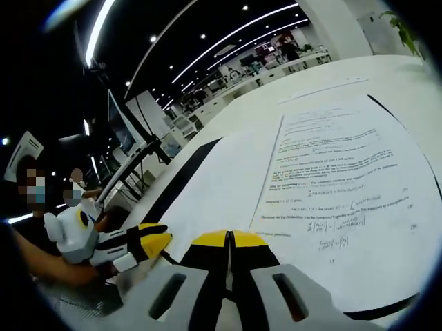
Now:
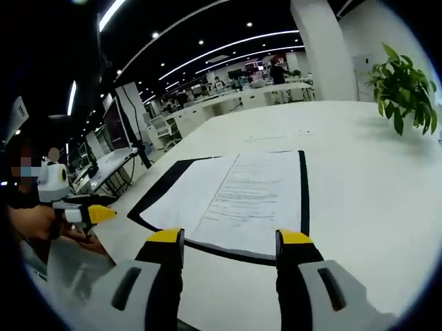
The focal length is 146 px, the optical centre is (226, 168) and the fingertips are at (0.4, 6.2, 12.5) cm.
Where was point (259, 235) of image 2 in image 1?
[406, 250]
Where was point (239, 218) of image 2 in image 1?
[337, 221]
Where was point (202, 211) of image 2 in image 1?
[247, 218]
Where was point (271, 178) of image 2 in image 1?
[356, 130]
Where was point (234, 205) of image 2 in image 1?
[314, 191]
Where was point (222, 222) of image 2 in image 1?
[301, 238]
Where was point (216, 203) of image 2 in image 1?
[273, 195]
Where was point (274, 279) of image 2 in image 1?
out of view
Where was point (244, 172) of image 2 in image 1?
[305, 131]
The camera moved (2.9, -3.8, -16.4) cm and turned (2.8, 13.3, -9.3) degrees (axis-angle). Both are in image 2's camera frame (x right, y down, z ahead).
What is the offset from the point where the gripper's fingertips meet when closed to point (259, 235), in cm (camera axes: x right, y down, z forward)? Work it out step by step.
Same point in image 1: (406, 250)
Lens distortion: too large to triangulate
Depth ≈ 20.8 cm
Right of the camera ≈ 5.1 cm
Down from the camera ≈ 10.4 cm
Offset = (right, down, depth) - fingertips = (5.1, 10.4, 20.8) - (0.4, 6.2, 12.5) = (4.7, 4.2, 8.3) cm
Between the fingers? no
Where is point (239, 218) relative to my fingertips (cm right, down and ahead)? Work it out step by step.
Same point in image 1: (337, 221)
Lens distortion: too large to triangulate
Depth ≈ 24.9 cm
Right of the camera ≈ 2.2 cm
Down from the camera ≈ 8.9 cm
Offset = (right, down, depth) - fingertips = (2.2, 8.9, 24.9) - (0.4, 6.2, 12.5) = (1.8, 2.7, 12.4) cm
Between the fingers? no
